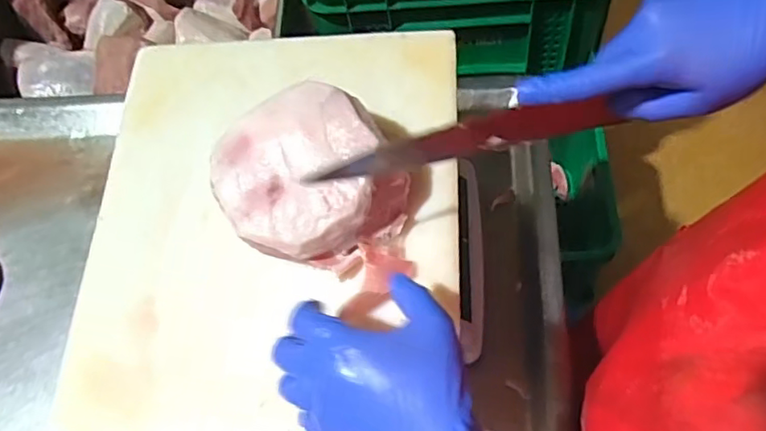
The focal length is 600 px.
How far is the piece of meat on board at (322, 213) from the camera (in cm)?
44.8
